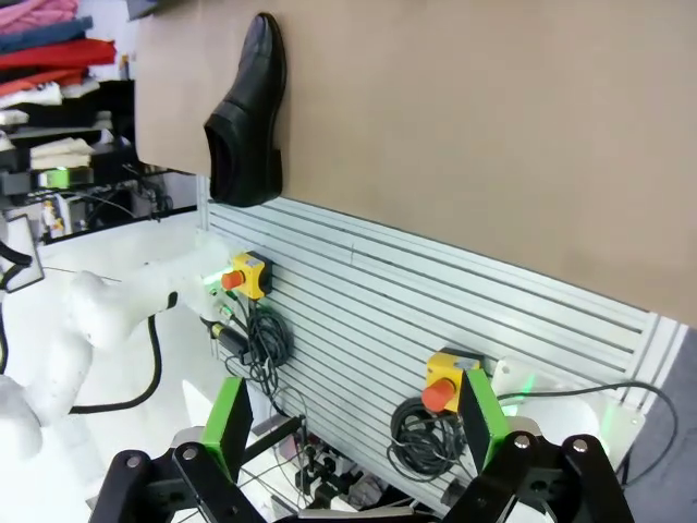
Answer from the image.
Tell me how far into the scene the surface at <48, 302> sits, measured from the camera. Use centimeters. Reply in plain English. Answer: 88.1 centimetres.
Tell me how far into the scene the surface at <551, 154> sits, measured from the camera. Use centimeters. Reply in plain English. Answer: 31.0 centimetres.
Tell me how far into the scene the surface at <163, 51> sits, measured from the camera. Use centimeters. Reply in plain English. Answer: 67.9 centimetres.
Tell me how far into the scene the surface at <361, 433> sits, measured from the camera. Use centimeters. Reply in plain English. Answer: 80.9 centimetres.
